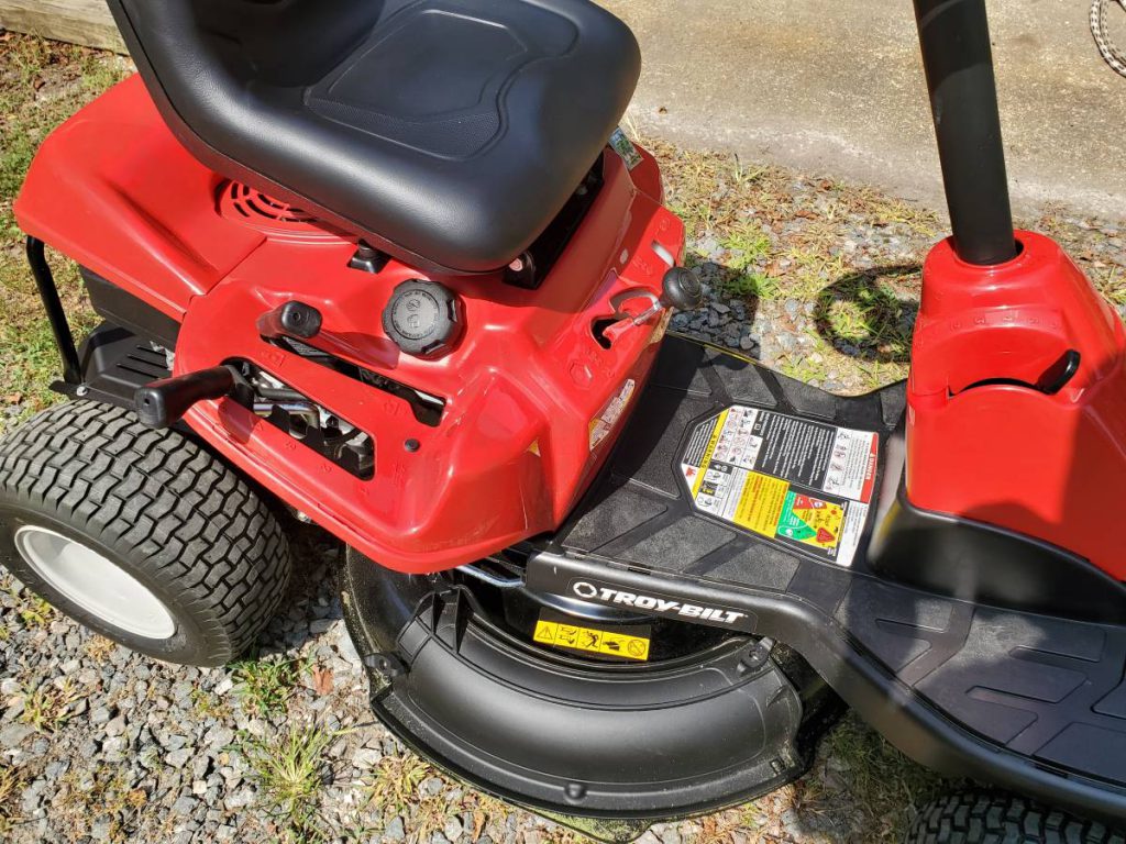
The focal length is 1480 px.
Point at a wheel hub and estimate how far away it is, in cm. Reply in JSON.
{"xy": [95, 582], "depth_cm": 183.8}
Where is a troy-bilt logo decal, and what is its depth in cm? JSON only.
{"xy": [659, 606], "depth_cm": 158.3}
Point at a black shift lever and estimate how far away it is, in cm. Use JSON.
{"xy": [181, 395], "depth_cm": 144.6}
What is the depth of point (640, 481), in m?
1.665
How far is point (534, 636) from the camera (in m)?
1.728
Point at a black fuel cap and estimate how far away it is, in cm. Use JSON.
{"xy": [423, 319], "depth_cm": 147.9}
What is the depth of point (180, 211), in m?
1.610
